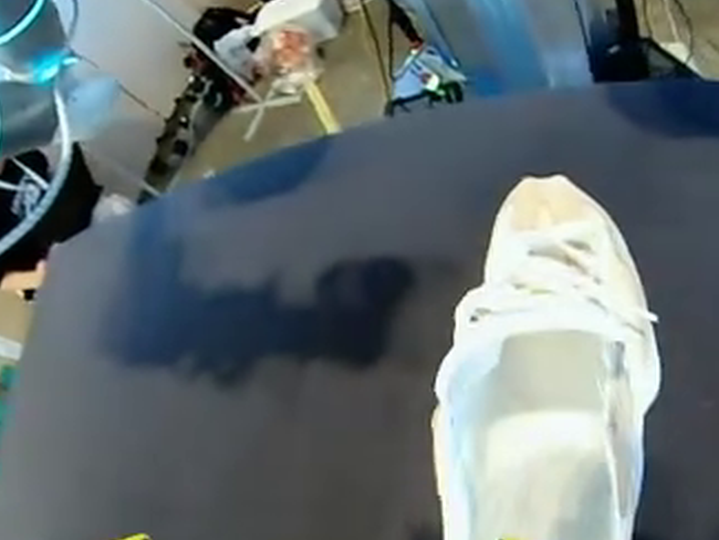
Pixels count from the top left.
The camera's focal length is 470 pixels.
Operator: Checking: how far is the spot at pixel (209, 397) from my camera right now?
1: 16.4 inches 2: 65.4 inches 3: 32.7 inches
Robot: 1: 16.4 inches
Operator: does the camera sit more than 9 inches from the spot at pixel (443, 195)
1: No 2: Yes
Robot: 2: Yes
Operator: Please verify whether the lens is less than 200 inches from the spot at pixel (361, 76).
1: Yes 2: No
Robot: 1: Yes
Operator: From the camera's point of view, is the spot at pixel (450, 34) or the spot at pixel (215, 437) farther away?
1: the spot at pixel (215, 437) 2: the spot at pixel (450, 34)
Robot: 2: the spot at pixel (450, 34)
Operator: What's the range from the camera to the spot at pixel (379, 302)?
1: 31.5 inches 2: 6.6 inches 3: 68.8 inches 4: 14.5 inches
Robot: 4: 14.5 inches
